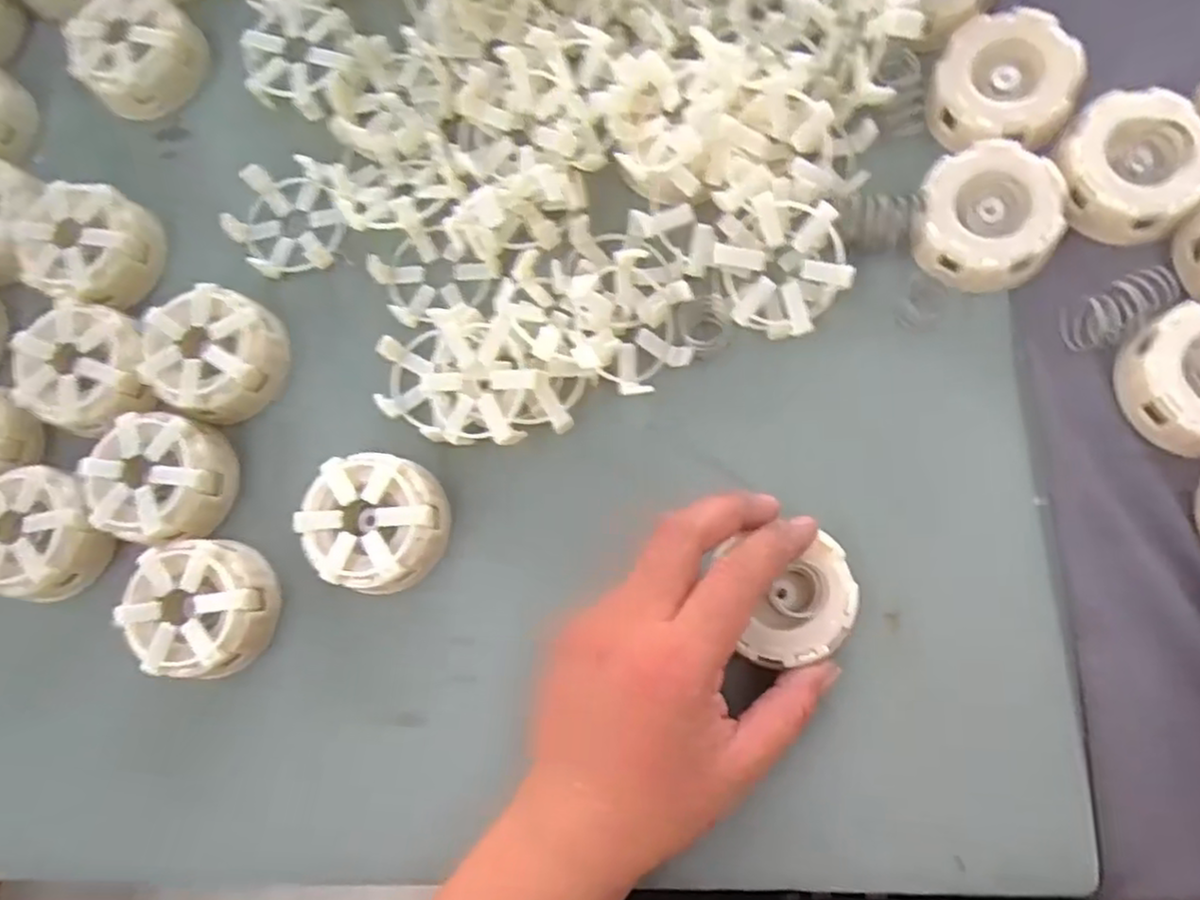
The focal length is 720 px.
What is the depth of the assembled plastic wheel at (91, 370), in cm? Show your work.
Edges: (14, 396), (152, 396)
Actual span ≈ 6.7 cm
Span in the image = 152 − 14 = 138 px
Distance = focal length × actual span ÷ span in the image = 720 × 6.7 ÷ 138 = 35.0 cm
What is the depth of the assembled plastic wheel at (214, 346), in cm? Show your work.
Edges: (140, 354), (290, 354)
Actual span ≈ 7.3 cm
Span in the image = 290 − 140 = 150 px
Distance = focal length × actual span ÷ span in the image = 720 × 7.3 ÷ 150 = 35.0 cm
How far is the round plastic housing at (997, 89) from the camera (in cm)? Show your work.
Edges: (931, 80), (1085, 80)
Actual span ≈ 7.0 cm
Span in the image = 1085 − 931 = 154 px
Distance = focal length × actual span ÷ span in the image = 720 × 7.0 ÷ 154 = 32.7 cm
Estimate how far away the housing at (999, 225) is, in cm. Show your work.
Edges: (913, 227), (1068, 227)
Actual span ≈ 6.8 cm
Span in the image = 1068 − 913 = 155 px
Distance = focal length × actual span ÷ span in the image = 720 × 6.8 ÷ 155 = 31.6 cm
